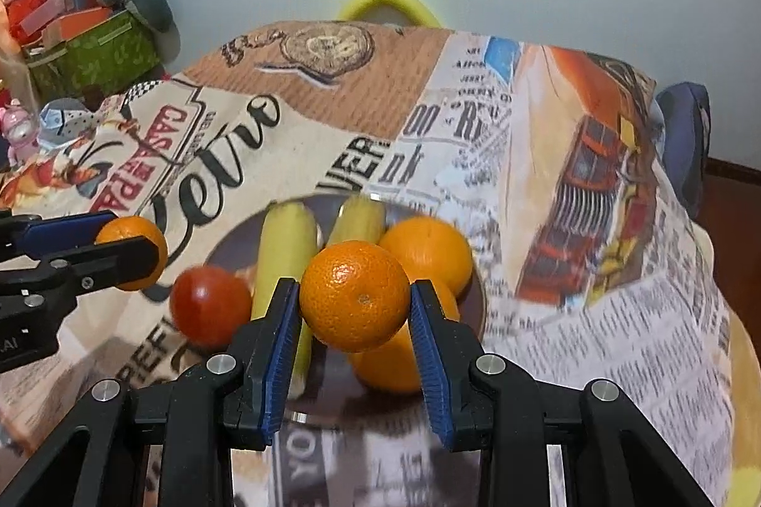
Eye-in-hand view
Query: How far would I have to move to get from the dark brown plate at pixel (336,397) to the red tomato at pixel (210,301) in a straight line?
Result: 8.7 cm.
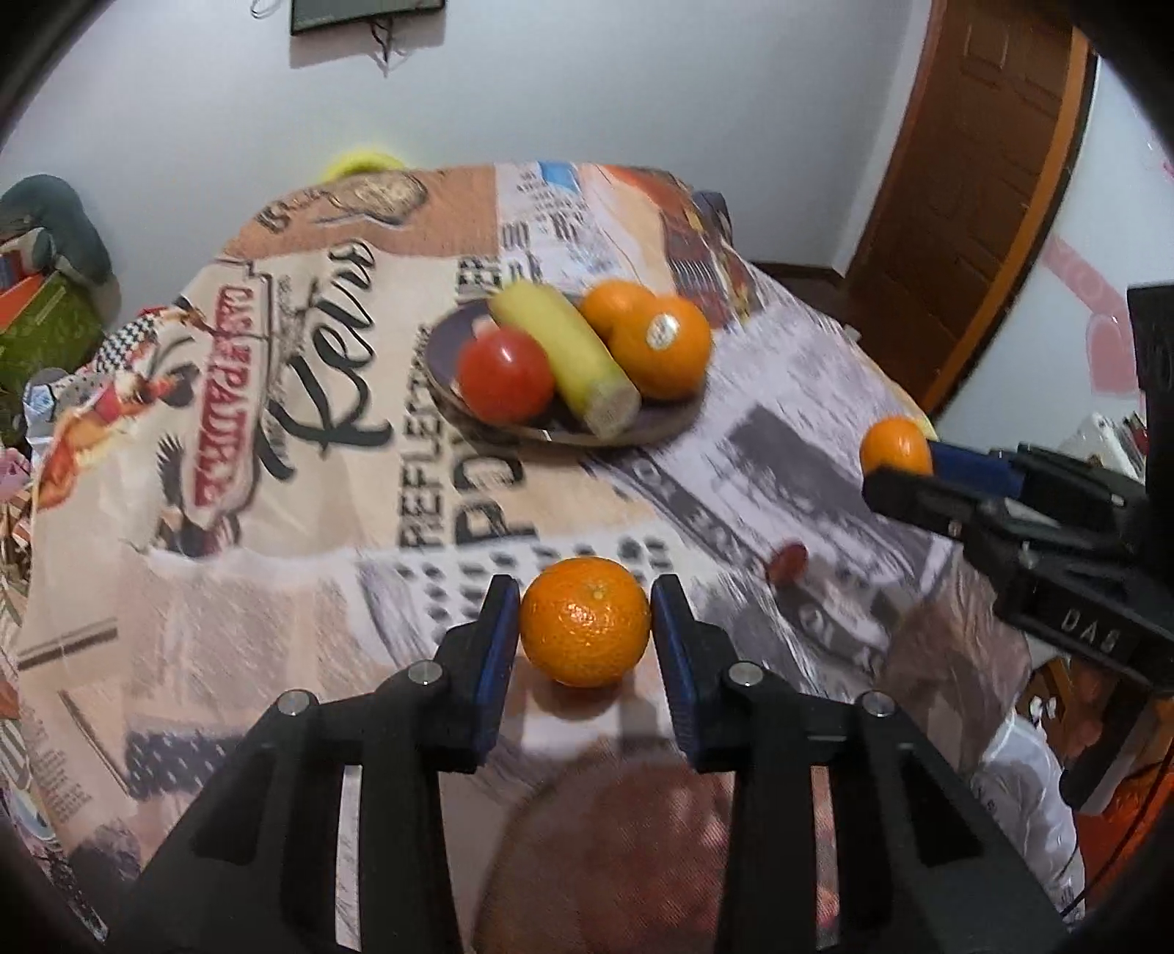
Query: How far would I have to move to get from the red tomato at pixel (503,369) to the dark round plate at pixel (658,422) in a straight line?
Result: 9.9 cm.
